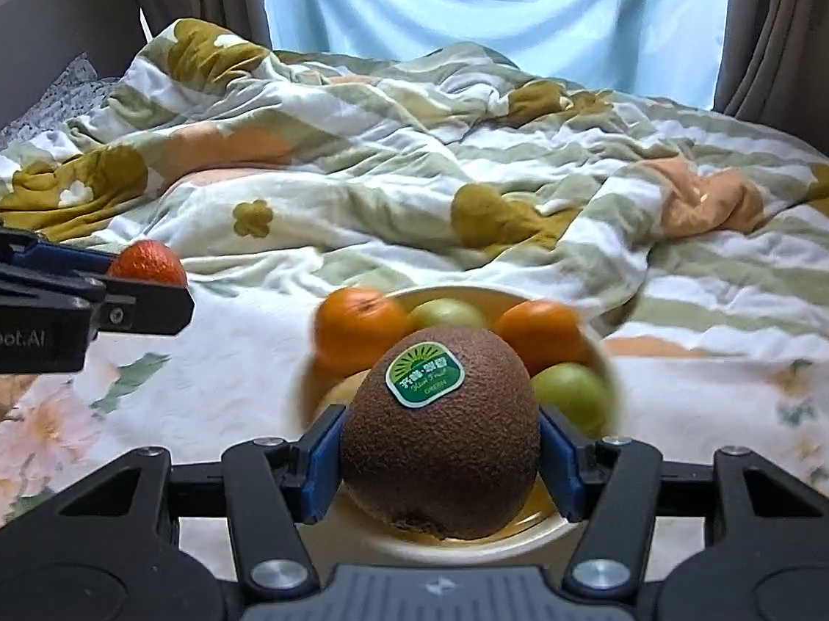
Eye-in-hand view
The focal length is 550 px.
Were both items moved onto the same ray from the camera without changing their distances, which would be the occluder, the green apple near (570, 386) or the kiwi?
The kiwi.
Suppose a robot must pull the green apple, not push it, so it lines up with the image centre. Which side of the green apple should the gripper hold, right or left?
Left.
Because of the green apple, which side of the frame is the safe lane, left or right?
Left.
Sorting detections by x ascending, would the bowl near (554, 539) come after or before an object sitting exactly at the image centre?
After.
